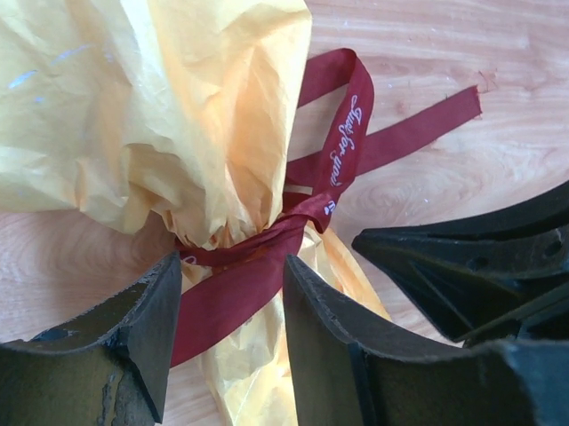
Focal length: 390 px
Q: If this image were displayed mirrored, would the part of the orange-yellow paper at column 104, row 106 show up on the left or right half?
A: Right.
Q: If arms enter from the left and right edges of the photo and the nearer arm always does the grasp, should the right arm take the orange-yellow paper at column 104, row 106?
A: No.
